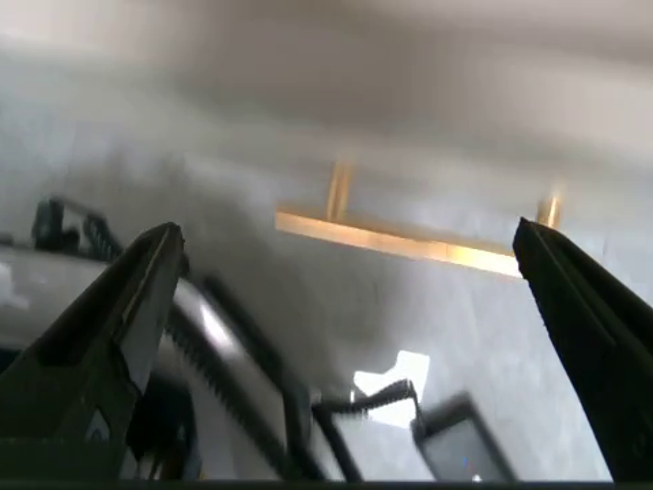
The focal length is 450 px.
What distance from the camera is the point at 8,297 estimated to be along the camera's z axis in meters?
0.432

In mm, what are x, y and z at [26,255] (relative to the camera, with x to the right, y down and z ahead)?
(-296, 10, 428)

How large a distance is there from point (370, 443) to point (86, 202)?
1.856ft

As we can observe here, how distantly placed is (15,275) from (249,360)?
0.811 feet

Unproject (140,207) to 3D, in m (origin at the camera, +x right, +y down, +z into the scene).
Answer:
(-0.281, -0.057, 0.664)

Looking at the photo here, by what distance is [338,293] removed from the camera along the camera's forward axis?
2.130ft

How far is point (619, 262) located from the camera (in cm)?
60.8

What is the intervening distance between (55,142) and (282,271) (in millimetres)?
402

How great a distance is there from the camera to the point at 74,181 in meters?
0.669

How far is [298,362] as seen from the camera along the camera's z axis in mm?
663

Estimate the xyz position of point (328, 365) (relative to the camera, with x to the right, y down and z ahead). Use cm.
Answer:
(0.2, 17.9, 66.0)

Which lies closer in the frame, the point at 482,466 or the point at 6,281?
the point at 6,281

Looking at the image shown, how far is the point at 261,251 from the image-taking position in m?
0.653

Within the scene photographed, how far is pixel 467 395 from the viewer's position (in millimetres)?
640

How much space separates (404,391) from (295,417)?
262 mm

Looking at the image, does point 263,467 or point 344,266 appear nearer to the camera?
point 263,467

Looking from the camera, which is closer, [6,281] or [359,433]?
[6,281]

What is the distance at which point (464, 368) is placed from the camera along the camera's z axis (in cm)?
63.9

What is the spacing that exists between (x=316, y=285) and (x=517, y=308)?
28.7 cm

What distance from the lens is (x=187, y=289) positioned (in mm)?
416

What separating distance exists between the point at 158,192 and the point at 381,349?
1.327 ft
